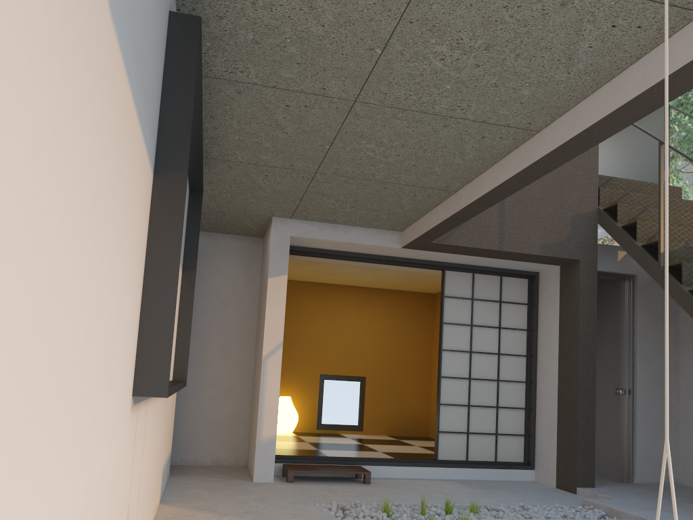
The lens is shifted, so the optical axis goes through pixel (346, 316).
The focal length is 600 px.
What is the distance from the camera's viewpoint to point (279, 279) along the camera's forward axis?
197 inches

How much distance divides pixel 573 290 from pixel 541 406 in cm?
117

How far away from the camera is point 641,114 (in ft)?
8.35

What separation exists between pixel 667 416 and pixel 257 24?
196 centimetres

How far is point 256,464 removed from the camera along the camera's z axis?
4.81m

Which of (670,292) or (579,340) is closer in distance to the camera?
(670,292)

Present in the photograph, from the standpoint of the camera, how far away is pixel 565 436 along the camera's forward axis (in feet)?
17.5

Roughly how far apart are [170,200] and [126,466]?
86cm

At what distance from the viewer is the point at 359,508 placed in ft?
12.9

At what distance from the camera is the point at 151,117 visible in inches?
70.0

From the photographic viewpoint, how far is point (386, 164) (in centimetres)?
369

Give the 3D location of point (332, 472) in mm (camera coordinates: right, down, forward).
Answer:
(-115, 1294, 4945)

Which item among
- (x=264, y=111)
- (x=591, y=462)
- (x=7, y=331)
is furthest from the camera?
(x=591, y=462)

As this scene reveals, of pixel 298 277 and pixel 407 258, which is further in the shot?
pixel 298 277

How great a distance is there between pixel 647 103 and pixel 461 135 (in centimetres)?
98

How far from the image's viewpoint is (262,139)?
11.2ft

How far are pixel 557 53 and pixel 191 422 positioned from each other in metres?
4.36

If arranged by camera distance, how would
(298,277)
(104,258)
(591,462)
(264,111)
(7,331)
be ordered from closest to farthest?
1. (7,331)
2. (104,258)
3. (264,111)
4. (591,462)
5. (298,277)

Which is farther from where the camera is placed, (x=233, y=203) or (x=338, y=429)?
(x=338, y=429)

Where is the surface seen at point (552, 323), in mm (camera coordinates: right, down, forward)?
(1954, 71, 5664)

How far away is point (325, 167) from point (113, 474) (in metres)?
2.64

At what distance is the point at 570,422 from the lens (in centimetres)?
526

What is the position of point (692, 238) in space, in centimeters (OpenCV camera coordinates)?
(292, -66, 504)
